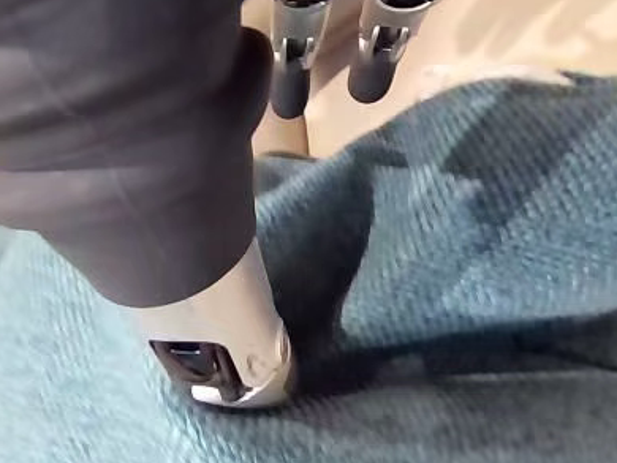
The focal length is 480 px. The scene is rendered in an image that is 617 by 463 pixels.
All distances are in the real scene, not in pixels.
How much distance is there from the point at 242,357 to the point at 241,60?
0.156ft

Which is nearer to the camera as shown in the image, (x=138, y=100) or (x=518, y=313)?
(x=138, y=100)

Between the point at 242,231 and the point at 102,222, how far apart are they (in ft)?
0.075

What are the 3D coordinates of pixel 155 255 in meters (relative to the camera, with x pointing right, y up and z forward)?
(-0.023, -0.004, 0.070)

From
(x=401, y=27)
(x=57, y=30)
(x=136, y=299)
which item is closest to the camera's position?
(x=57, y=30)

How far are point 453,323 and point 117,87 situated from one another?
0.247 feet

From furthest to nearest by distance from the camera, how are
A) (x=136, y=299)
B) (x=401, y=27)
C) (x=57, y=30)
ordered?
(x=401, y=27) > (x=136, y=299) > (x=57, y=30)

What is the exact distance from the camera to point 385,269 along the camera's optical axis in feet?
0.320

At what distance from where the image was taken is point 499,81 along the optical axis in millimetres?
102

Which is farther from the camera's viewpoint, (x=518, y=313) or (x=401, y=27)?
(x=401, y=27)

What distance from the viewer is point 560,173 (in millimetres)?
92

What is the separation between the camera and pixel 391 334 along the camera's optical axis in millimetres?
100

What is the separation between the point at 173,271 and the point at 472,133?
6.2 centimetres

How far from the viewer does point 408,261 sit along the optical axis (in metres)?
0.095

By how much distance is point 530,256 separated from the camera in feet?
0.301

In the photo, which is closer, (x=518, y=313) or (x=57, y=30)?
(x=57, y=30)

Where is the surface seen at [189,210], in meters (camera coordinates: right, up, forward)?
(-0.017, 0.003, 0.068)

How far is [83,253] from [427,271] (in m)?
0.061

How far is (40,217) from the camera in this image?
2.33 inches

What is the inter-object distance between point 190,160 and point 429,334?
0.062 metres

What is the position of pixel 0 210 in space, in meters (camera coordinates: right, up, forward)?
(-0.041, 0.003, 0.058)

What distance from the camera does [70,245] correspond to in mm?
65

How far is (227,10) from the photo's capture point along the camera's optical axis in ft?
0.185
